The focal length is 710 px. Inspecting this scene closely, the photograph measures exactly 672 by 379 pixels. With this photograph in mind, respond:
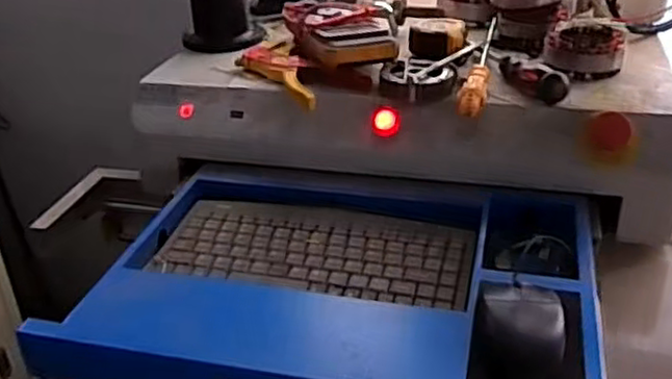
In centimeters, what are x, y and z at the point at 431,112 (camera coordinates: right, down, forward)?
(9.8, -7.9, 73.4)

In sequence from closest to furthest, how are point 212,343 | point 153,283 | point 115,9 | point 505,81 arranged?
point 212,343 < point 153,283 < point 505,81 < point 115,9

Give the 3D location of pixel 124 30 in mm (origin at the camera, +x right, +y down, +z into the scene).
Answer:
(-537, -402, 1803)

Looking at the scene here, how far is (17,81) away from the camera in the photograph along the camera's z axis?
1.932 m

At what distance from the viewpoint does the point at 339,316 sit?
1.977 feet

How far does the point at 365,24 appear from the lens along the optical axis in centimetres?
83.2

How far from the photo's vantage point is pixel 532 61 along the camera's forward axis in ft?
2.455

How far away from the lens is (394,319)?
593 millimetres

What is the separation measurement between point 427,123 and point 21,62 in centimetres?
151.1

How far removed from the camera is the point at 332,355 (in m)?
0.559

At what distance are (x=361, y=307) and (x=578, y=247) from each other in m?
0.206

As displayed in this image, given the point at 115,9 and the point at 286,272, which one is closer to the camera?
the point at 286,272

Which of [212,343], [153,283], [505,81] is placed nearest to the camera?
[212,343]

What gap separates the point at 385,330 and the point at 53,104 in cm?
159.3

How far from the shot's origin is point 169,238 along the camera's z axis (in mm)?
713

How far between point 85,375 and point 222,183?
0.388 meters

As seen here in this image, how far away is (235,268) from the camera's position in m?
0.669

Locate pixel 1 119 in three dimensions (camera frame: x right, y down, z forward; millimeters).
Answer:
(-960, -202, 2041)

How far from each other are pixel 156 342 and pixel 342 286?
174 millimetres

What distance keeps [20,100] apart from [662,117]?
1.752 metres

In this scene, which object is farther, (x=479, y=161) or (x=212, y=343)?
(x=479, y=161)

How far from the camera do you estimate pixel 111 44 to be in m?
1.829

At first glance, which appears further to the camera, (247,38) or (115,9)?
(115,9)
